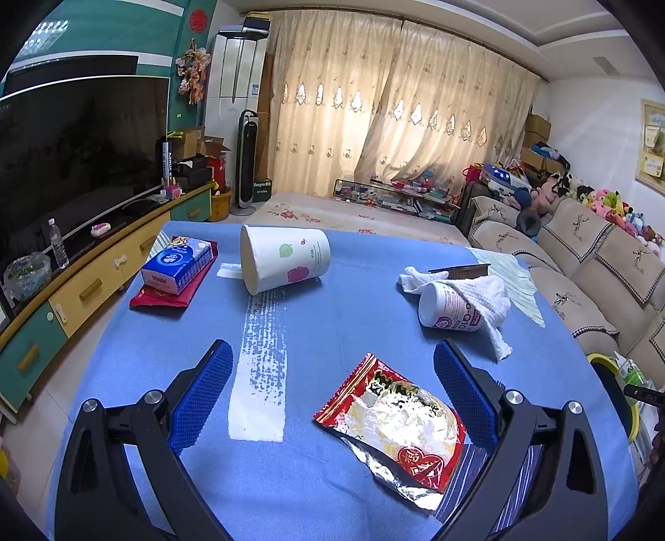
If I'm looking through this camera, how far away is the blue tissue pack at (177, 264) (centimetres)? 22.5
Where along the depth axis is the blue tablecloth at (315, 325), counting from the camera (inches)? 9.1
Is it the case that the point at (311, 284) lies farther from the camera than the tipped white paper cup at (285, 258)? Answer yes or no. yes
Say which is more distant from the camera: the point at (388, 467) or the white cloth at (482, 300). white cloth at (482, 300)
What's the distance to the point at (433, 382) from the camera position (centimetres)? 19.2
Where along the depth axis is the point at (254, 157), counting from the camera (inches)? 81.6
